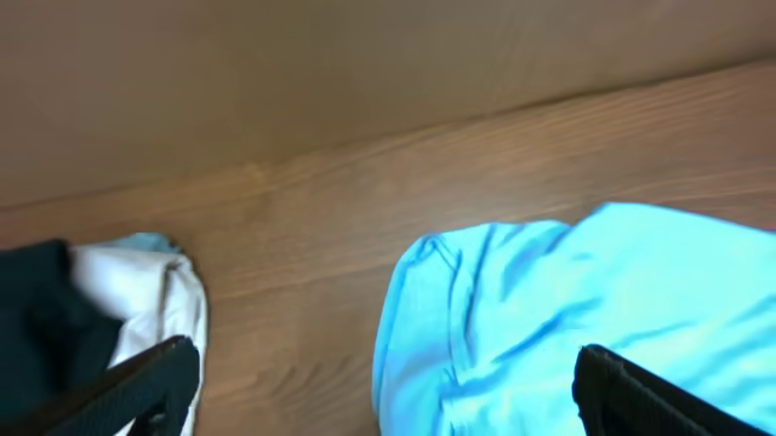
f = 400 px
Distance from the claw tips to the blue cloth near (645,282) is estimated at 438 mm.
